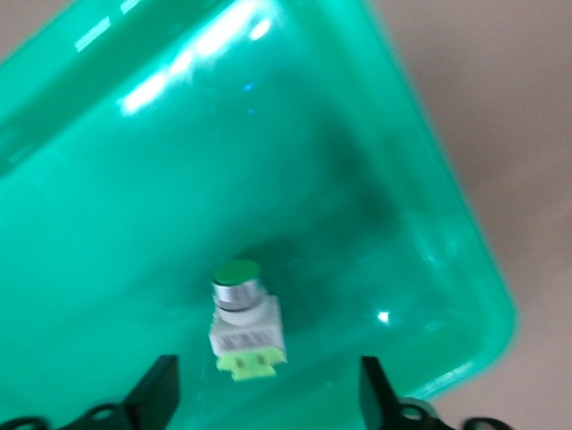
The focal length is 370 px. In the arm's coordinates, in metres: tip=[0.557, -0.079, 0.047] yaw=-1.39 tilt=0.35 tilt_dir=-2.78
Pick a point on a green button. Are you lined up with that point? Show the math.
Green button: pixel (244, 321)
Spot straight below the gripper: (269, 336)
Gap right in the picture ≈ -0.012 m
Gap up in the picture ≈ 0.007 m
Picture right, in the arm's axes = (cos(yaw), sin(yaw)) = (cos(-1.39), sin(-1.39)) = (0.180, -0.984)
Picture up, in the arm's axes = (-sin(yaw), cos(yaw)) = (0.984, 0.180)
Move = gap right × picture right + gap up × picture up = -0.012 × (0.180, -0.984) + 0.007 × (0.984, 0.180) = (0.005, 0.013) m
New position = tip + move = (0.557, -0.079) + (0.005, 0.013) = (0.562, -0.066) m
Length of the move = √(0.005² + 0.013²) = 0.014 m
Lined up (within 0.02 m)? 0.014 < 0.02, so yes
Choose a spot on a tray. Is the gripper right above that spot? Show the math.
Tray: pixel (101, 189)
Spot straight below the gripper: (269, 336)
Gap right in the picture ≈ -0.077 m
Gap up in the picture ≈ 0.071 m
Picture right, in the arm's axes = (cos(yaw), sin(yaw)) = (cos(-1.39), sin(-1.39)) = (0.180, -0.984)
Picture up, in the arm's axes = (-sin(yaw), cos(yaw)) = (0.984, 0.180)
Move = gap right × picture right + gap up × picture up = -0.077 × (0.180, -0.984) + 0.071 × (0.984, 0.180) = (0.056, 0.089) m
New position = tip + move = (0.557, -0.079) + (0.056, 0.089) = (0.613, 0.010) m
Length of the move = √(0.056² + 0.089²) = 0.105 m
Lined up (within 0.02 m)? 0.105 ≥ 0.02, so no
